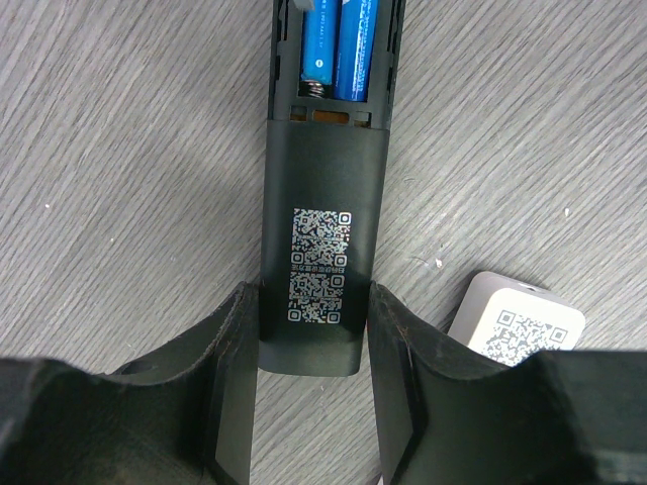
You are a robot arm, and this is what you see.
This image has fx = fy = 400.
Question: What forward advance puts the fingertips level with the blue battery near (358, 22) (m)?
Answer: The blue battery near (358, 22) is 0.042 m ahead.

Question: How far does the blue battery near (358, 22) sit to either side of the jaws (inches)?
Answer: For the blue battery near (358, 22): 0.5 in to the right.

